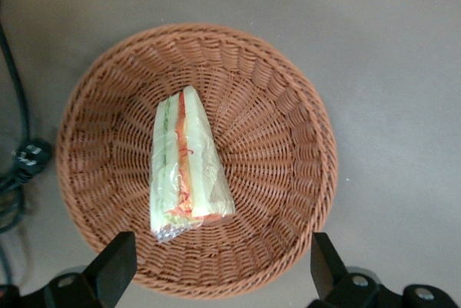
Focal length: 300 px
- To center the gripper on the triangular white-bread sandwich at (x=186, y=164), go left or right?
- Looks like left.
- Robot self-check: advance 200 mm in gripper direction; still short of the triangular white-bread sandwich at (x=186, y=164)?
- no
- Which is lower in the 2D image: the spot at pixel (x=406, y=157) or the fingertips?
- The fingertips are lower in the 2D image.
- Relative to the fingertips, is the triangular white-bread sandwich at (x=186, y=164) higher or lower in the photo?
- In the photo, the triangular white-bread sandwich at (x=186, y=164) appears higher than the fingertips.
